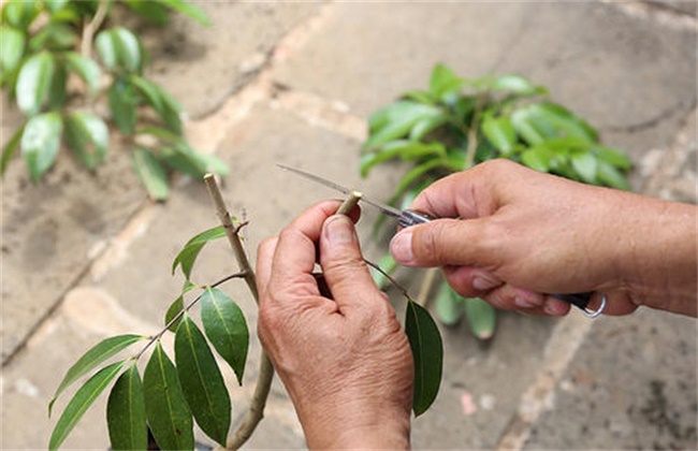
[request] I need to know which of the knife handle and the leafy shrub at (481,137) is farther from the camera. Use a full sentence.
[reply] In this photo, of the knife handle and the leafy shrub at (481,137), the more distant one is the leafy shrub.
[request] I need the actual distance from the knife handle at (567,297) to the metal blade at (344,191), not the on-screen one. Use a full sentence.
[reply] The knife handle at (567,297) and the metal blade at (344,191) sit about 12.2 cm from each other.
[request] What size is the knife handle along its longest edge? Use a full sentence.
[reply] The true length of the knife handle, not its pixel size, is 11.0 cm.
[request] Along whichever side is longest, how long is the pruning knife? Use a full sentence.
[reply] At its longest, the pruning knife measures roughly 17.5 cm.
